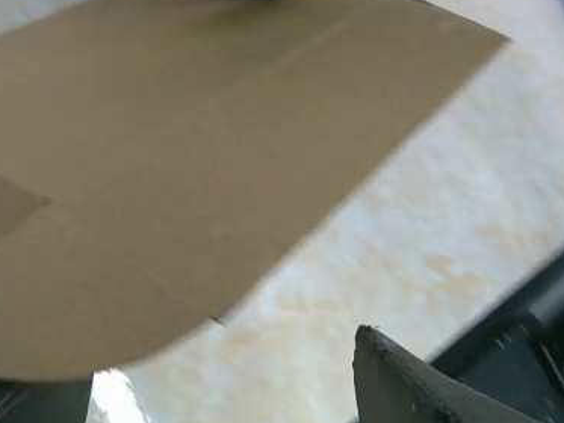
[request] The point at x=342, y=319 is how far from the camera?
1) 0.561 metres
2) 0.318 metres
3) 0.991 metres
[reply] 2
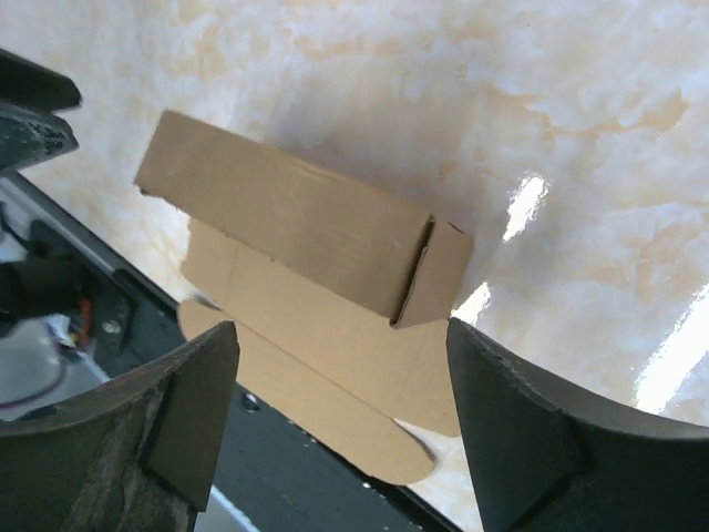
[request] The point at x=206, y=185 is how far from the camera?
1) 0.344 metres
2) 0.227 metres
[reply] 2
